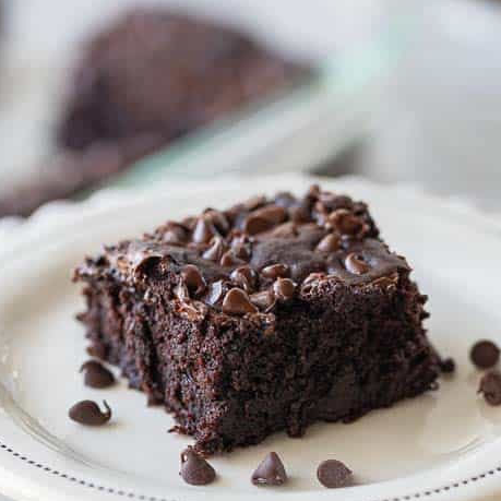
From the camera, how far is the brownie located at 262,317?
(a) 49.8 centimetres
(b) 28.0 centimetres
a
How much distance separates the camera from the surface at 63,305?
(a) 54.7 centimetres
(b) 97.8 centimetres
(c) 30.6 centimetres
(d) 17.1 centimetres
a
How far back from the lens is the surface at 38,484?
(a) 224.8 centimetres
(b) 47.0 centimetres
(c) 133.4 centimetres
(d) 79.2 centimetres
b
